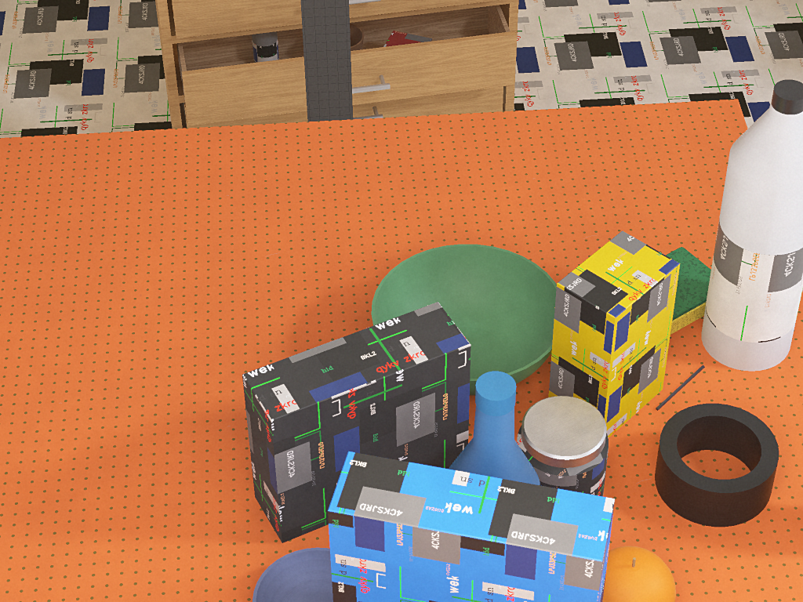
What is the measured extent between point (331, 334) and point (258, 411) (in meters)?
0.28

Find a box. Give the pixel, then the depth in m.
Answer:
(614, 328), 1.562 m

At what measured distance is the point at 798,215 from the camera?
1.60m

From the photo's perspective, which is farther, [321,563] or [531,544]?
[321,563]

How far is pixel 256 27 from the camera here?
319.3 cm

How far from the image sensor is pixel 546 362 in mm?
1747

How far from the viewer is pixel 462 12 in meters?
3.38

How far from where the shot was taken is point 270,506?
1.58 meters

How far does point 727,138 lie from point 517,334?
40.3 cm

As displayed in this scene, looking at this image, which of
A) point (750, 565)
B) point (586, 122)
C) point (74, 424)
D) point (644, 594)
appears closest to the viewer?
point (644, 594)

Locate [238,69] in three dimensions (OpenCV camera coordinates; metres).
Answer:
(-0.288, -0.411, 3.149)

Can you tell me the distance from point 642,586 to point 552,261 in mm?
472

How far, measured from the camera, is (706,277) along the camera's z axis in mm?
1792

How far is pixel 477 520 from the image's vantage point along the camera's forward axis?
1.25m

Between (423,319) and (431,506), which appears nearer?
(431,506)

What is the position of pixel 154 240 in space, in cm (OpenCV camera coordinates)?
(-26.1, -6.4, 187.9)

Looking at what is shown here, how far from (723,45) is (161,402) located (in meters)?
2.20

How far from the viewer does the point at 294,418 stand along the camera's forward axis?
1486mm

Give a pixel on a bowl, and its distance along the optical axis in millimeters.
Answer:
[479,303], 1785 millimeters
